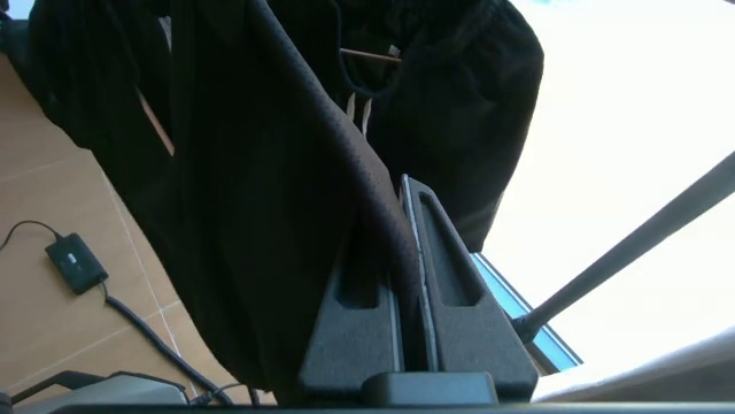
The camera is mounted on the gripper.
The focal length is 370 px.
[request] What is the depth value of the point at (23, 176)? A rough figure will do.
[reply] Approximately 1.5 meters
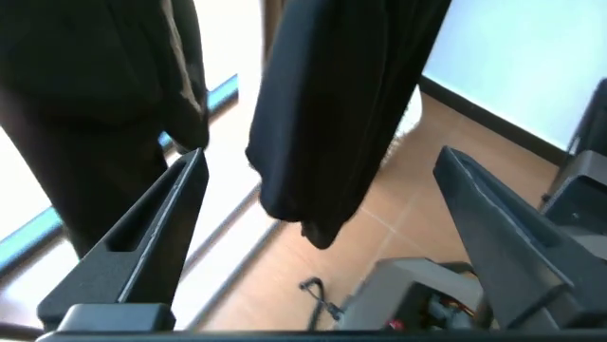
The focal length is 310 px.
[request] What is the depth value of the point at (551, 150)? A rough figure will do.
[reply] Approximately 1.5 meters
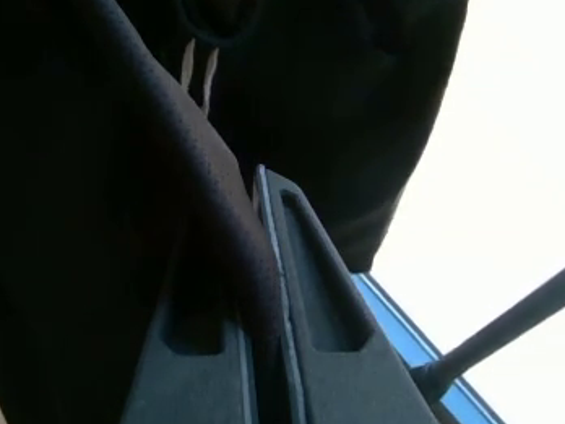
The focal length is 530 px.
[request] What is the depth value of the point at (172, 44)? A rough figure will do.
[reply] Approximately 0.5 meters
